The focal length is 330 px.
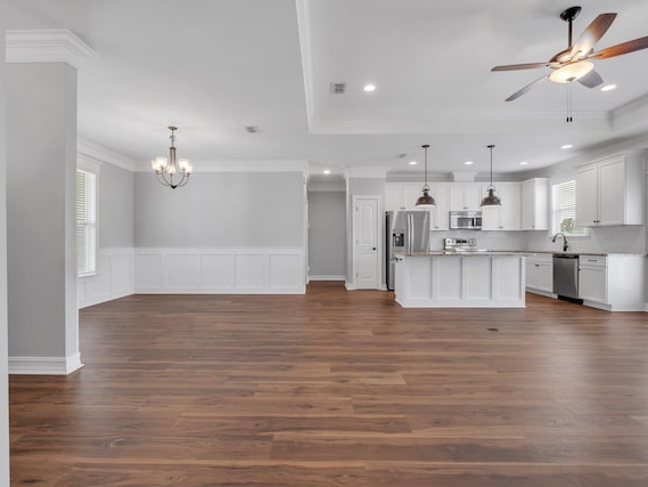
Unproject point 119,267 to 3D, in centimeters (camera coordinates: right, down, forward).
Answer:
(-404, 47, 645)

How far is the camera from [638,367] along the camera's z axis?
2847 millimetres

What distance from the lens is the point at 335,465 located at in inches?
64.0

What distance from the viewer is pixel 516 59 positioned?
343cm

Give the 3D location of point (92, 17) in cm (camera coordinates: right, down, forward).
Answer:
(-174, -169, 246)

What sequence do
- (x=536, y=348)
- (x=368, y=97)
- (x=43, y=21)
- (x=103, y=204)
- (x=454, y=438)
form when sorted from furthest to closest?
(x=103, y=204), (x=368, y=97), (x=536, y=348), (x=43, y=21), (x=454, y=438)

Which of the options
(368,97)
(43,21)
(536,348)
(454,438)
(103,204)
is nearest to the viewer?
(454,438)

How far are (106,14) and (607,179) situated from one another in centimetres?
723

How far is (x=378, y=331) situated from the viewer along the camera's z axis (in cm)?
402

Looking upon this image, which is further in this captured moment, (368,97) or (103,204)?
(103,204)

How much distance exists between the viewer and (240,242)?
6.97 m

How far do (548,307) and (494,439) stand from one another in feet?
15.2

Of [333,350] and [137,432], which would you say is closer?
[137,432]

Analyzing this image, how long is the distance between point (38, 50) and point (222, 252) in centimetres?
462

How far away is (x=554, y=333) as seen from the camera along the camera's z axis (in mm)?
3913

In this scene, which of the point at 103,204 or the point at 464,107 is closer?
the point at 464,107

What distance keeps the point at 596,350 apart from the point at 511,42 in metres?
3.13

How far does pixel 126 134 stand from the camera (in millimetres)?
5076

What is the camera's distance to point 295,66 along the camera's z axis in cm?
314

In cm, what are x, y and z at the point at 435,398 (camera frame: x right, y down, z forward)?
(78, 109, 230)

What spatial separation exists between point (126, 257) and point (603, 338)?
7.82 meters

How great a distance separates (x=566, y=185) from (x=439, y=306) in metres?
4.24

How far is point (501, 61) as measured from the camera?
3438mm
